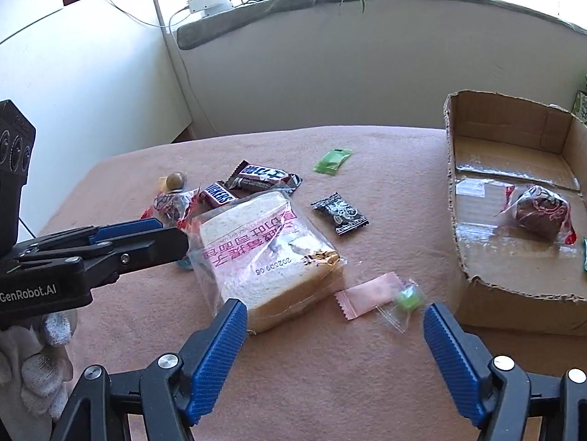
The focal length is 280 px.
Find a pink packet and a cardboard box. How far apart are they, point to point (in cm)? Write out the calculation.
Pink packet: pixel (363, 298), depth ≈ 18.7 cm
Cardboard box: pixel (514, 281), depth ≈ 17.3 cm
Gap in the image plane ≈ 11.1 cm
Depth gap = 18.7 − 17.3 = 1.4 cm
Total distance = √(gap in the image plane² + depth gap²) = √(11.1² + 1.4²) = 11.2 cm
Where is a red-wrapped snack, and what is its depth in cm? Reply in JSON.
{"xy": [534, 208], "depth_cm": 18.4}
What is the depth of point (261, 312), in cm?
16.0
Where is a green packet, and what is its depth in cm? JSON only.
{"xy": [332, 160], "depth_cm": 29.8}
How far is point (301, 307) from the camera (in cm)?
17.5
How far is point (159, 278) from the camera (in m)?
0.224
